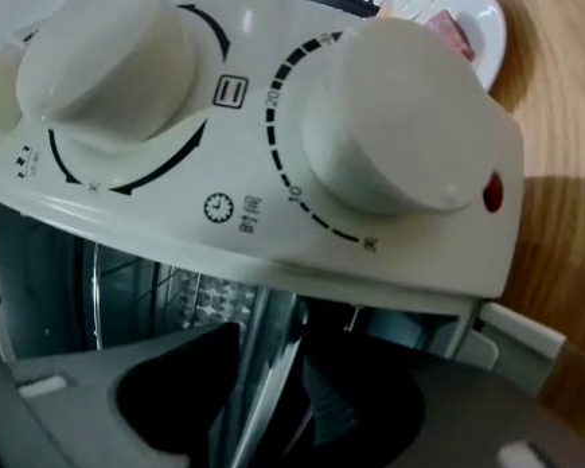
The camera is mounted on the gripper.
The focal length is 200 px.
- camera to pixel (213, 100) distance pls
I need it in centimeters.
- 3.4 centimeters, roughly.
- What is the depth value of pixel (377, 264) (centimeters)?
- Roughly 4.6 centimeters.
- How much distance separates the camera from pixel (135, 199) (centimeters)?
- Its depth is about 3.6 centimeters.
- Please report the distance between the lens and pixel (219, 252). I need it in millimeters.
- I'd say 42 millimeters.
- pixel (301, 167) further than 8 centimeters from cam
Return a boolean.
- false
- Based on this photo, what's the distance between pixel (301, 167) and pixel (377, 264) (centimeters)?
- My estimate is 2.8 centimeters.
